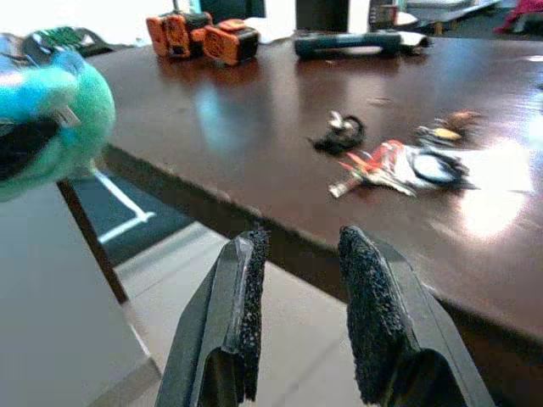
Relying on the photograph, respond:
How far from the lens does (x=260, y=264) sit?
0.095 meters

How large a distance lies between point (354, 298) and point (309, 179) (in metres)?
0.159

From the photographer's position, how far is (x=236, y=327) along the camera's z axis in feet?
0.233

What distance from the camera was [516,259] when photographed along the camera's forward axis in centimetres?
17.0

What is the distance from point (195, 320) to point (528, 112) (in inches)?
14.37

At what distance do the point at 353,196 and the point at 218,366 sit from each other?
0.582ft

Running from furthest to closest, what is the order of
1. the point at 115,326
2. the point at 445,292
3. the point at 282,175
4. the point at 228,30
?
the point at 115,326 → the point at 228,30 → the point at 282,175 → the point at 445,292

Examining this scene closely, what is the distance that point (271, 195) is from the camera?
0.778 ft

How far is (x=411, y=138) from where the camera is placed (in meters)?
0.286

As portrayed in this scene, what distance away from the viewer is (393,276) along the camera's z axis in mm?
82

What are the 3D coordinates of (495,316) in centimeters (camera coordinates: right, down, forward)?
(9.4, 5.0, 14.4)

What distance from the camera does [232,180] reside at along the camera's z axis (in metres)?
0.259

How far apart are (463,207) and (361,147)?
0.096 m

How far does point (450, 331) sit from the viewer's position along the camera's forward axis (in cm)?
7.0

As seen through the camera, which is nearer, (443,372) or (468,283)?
(443,372)

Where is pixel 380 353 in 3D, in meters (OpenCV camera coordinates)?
(0.024, 0.034, 0.074)

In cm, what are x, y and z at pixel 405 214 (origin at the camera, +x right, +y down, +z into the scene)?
(8.1, 1.0, 20.9)

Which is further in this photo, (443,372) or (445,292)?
(445,292)

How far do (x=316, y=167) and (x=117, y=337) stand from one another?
88.3 centimetres

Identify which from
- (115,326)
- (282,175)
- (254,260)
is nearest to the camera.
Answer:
(254,260)

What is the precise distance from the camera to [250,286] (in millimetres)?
84

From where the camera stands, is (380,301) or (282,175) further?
(282,175)

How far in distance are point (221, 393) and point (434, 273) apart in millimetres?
133
